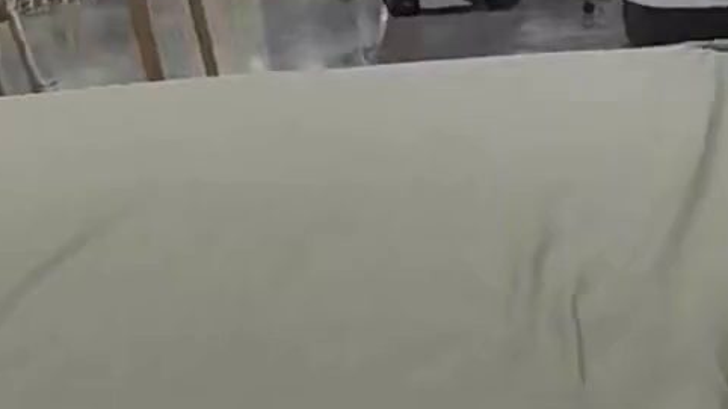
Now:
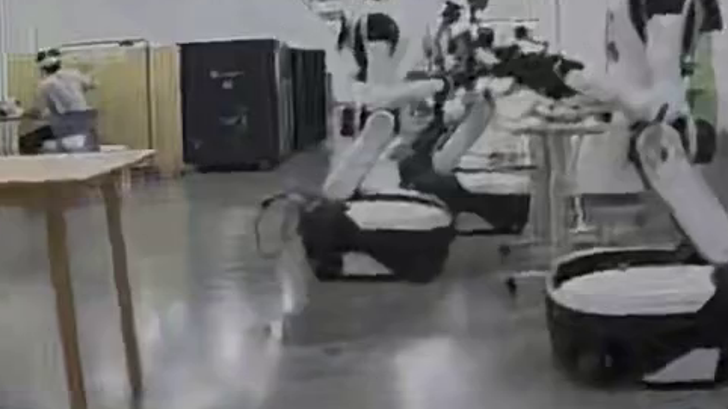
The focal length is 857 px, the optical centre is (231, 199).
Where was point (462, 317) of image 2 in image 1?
[542, 36]
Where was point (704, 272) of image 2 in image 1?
out of view
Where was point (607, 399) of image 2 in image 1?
hidden
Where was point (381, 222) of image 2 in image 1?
out of view
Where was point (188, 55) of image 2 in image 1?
out of view
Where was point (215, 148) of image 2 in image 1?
out of view
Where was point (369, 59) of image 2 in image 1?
out of view
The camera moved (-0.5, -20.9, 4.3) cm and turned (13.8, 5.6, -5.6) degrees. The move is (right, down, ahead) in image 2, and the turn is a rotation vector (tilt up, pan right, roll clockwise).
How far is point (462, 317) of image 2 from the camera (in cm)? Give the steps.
Match in image 1: (542, 36)
Lens distortion: too large to triangulate
Estimated depth ≈ 331.1 cm
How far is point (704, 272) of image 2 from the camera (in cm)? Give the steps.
Match in image 1: out of view, so can't triangulate
Estimated depth ≈ 231.4 cm
